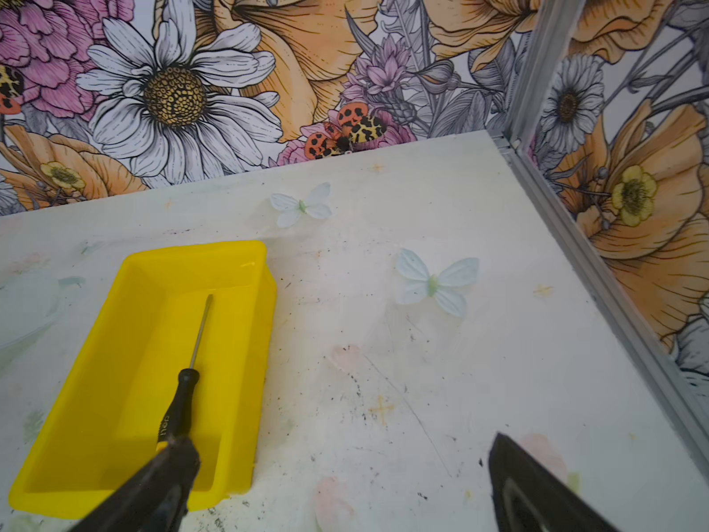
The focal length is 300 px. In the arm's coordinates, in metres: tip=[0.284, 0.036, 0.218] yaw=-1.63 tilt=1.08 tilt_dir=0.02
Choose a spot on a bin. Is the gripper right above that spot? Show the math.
Bin: pixel (266, 331)
Spot straight below the gripper: (372, 482)
Offset right in the picture ≈ -0.110 m
Offset up in the picture ≈ 0.134 m
Picture right, in the arm's axes = (cos(yaw), sin(yaw)) = (cos(-1.63), sin(-1.63)) = (-0.059, -0.998)
Picture up, in the arm's axes = (-sin(yaw), cos(yaw)) = (0.998, -0.059)
Move = offset right × picture right + offset up × picture up = -0.110 × (-0.059, -0.998) + 0.134 × (0.998, -0.059) = (0.140, 0.102) m
New position = tip + move = (0.284, 0.036) + (0.140, 0.102) = (0.424, 0.138) m
Length of the move = √(0.140² + 0.102²) = 0.173 m
Lined up (within 0.02 m)? 0.173 ≥ 0.02, so no
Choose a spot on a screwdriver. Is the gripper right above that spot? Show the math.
Screwdriver: pixel (181, 404)
Spot straight below the gripper: (372, 482)
Offset right in the picture ≈ -0.193 m
Offset up in the picture ≈ 0.065 m
Picture right, in the arm's axes = (cos(yaw), sin(yaw)) = (cos(-1.63), sin(-1.63)) = (-0.059, -0.998)
Picture up, in the arm's axes = (-sin(yaw), cos(yaw)) = (0.998, -0.059)
Move = offset right × picture right + offset up × picture up = -0.193 × (-0.059, -0.998) + 0.065 × (0.998, -0.059) = (0.076, 0.189) m
New position = tip + move = (0.284, 0.036) + (0.076, 0.189) = (0.360, 0.225) m
Length of the move = √(0.076² + 0.189²) = 0.204 m
Lined up (within 0.02 m)? 0.204 ≥ 0.02, so no
